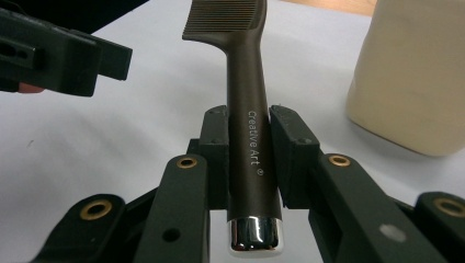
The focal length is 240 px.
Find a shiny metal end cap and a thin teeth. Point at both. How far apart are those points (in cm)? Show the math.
Shiny metal end cap: pixel (256, 233), depth ≈ 7.5 cm
Thin teeth: pixel (217, 15), depth ≈ 14.1 cm
Offset in the image plane ≈ 10.2 cm
Depth offset = 14.1 - 7.5 = 6.6 cm
Total distance = √(offset in the image plane² + depth offset²) = √(10.2² + 6.6²) = 12.1 cm
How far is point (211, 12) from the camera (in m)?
0.14
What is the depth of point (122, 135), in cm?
23.7
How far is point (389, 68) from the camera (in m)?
0.14
